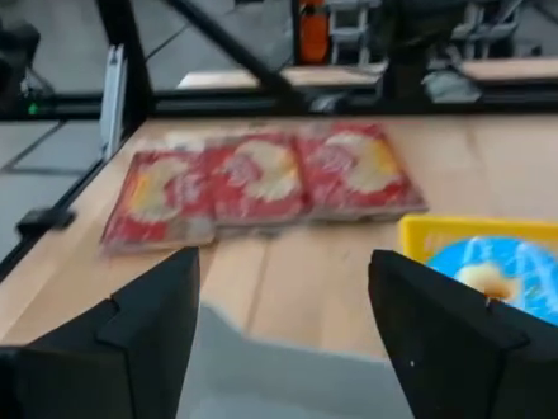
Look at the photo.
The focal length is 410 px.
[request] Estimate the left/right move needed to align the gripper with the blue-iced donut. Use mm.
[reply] Centering the tool tip on the blue-iced donut calls for a sideways translation of 136 mm right.
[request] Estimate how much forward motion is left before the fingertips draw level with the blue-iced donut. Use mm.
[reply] The blue-iced donut lies ahead of the gripper tips, along the gripper axis, by 104 mm.
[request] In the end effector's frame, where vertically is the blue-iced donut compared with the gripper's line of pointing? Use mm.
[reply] The up/down move of the end effector in its own frame that lines it up with the blue-iced donut is 63 mm down.
